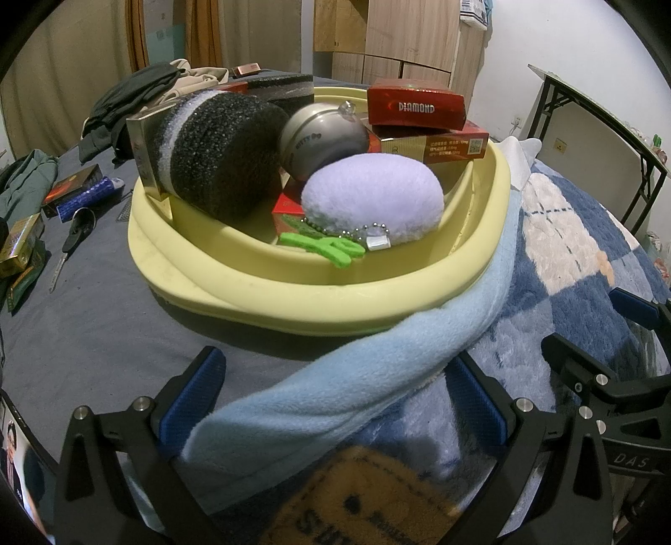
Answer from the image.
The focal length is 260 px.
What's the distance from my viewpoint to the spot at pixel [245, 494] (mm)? Somewhere near 61 mm.
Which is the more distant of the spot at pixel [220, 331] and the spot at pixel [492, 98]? The spot at pixel [492, 98] is farther.
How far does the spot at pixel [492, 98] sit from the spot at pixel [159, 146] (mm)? Looks like 1917 mm.
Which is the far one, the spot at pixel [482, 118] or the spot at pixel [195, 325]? The spot at pixel [482, 118] is deeper.
